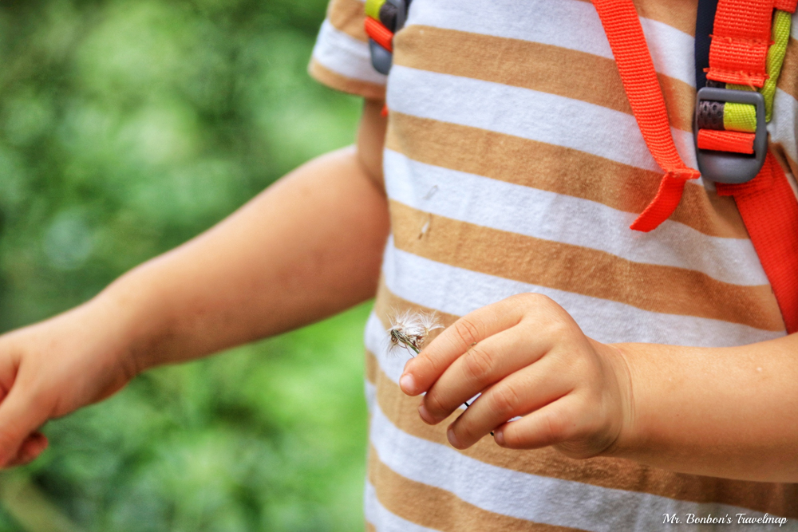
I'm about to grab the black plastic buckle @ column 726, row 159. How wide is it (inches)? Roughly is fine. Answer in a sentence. The width across the black plastic buckle @ column 726, row 159 works out to 1 inch.
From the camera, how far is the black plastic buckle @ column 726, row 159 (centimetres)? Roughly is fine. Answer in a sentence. The black plastic buckle @ column 726, row 159 sits 40 centimetres from the camera.
